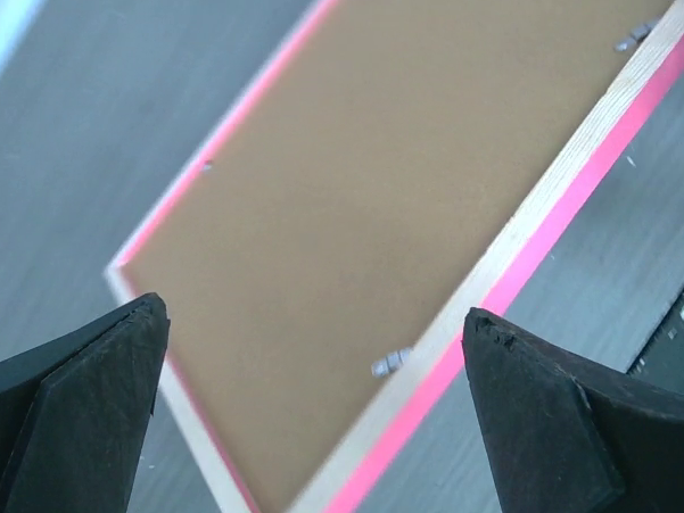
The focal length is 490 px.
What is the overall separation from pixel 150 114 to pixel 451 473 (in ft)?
1.532

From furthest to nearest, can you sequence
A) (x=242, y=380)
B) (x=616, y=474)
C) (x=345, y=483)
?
(x=242, y=380) → (x=345, y=483) → (x=616, y=474)

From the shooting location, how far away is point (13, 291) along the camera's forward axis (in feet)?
1.700

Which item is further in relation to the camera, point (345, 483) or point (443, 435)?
point (443, 435)

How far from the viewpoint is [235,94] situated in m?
0.499

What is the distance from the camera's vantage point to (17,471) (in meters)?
0.075

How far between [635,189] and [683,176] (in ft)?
0.139

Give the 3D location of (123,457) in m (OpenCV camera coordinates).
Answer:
(-0.052, 0.048, 0.114)

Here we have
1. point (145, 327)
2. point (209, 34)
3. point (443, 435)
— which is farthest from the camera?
point (209, 34)

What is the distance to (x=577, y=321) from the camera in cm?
45.5

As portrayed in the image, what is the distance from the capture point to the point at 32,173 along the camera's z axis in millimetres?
521

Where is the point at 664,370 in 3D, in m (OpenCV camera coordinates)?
(0.288, 0.102, 0.446)

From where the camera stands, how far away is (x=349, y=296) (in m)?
0.272

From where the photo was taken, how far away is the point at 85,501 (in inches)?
3.80

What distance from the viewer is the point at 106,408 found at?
10.4 centimetres

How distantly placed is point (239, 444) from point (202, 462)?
0.022m

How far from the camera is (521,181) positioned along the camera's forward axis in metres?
0.246

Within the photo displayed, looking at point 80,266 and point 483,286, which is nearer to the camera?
point 483,286

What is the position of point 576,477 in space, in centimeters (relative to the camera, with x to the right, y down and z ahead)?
(3.9, 3.7, 8.4)

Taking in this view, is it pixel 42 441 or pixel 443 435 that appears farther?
pixel 443 435

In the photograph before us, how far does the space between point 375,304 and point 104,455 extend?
0.173m

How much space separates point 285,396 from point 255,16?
40.3 centimetres

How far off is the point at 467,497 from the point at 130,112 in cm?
51.1
